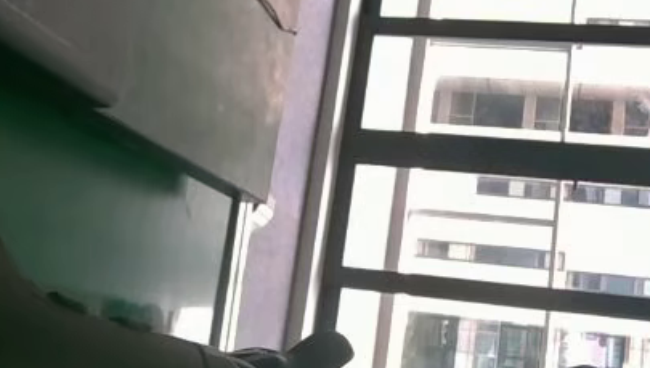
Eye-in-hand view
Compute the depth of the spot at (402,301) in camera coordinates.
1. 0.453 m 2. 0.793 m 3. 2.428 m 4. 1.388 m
3
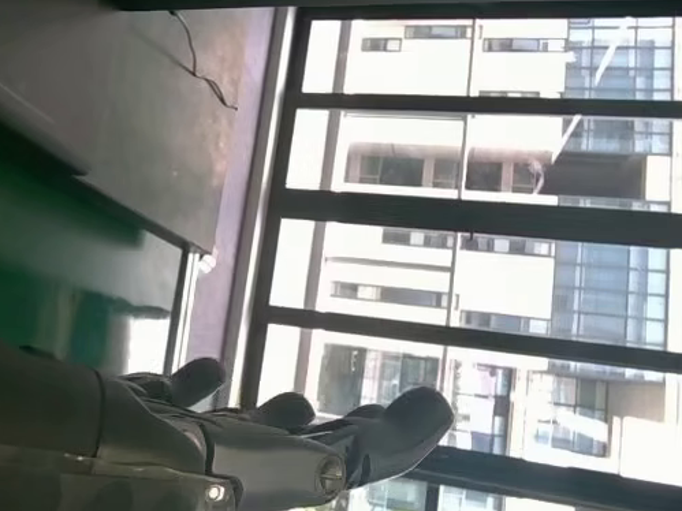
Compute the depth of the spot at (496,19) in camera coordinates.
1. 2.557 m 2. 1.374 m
1
